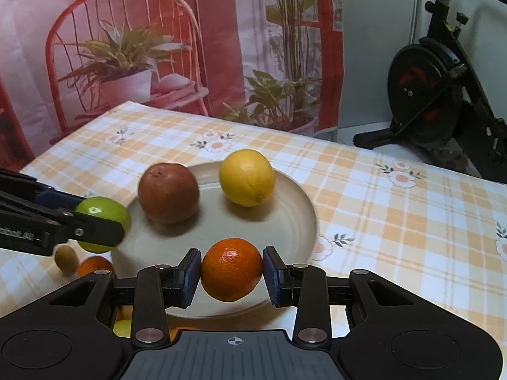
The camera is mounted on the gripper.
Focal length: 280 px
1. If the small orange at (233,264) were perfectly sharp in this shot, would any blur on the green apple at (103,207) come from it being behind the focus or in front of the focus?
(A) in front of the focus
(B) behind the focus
B
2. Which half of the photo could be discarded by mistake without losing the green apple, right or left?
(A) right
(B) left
A
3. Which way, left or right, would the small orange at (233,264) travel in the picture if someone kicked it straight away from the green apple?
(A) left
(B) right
B
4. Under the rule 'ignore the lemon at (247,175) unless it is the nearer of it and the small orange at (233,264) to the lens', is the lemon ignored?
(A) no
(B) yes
B
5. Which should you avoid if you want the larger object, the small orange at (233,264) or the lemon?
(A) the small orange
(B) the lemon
A
